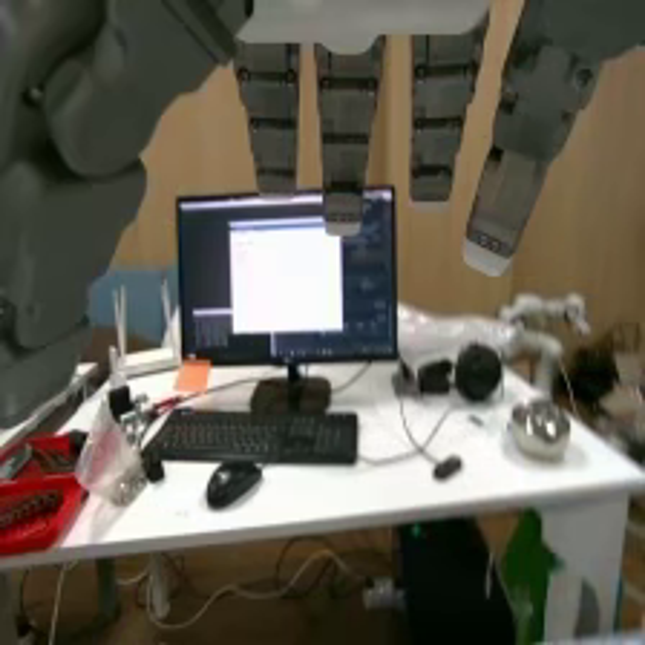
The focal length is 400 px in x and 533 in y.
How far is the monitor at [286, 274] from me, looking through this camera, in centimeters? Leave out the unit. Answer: 97.3
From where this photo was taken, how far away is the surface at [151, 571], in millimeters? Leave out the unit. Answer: 1410
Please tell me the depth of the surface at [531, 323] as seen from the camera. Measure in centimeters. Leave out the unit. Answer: 267.3
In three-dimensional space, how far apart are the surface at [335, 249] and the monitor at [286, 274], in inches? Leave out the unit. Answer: 5.1
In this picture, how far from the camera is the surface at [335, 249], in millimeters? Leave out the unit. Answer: 966
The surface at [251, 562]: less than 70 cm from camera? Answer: No.
